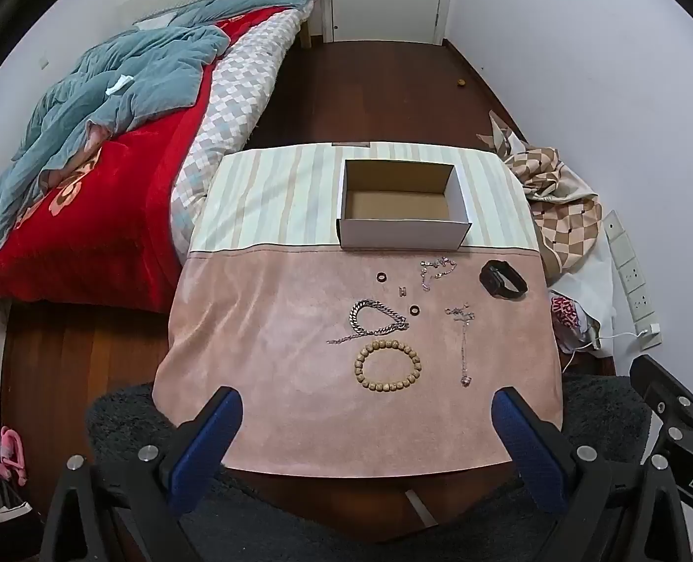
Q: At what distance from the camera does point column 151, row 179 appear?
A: Roughly 0.472m.
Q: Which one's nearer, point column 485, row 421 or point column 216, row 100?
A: Point column 485, row 421.
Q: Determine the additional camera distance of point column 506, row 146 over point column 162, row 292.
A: Roughly 0.301m.
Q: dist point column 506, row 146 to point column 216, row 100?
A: Roughly 0.934m.
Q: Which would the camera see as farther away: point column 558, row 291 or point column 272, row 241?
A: Point column 558, row 291.
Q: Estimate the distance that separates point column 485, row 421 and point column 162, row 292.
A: Roughly 0.670m.
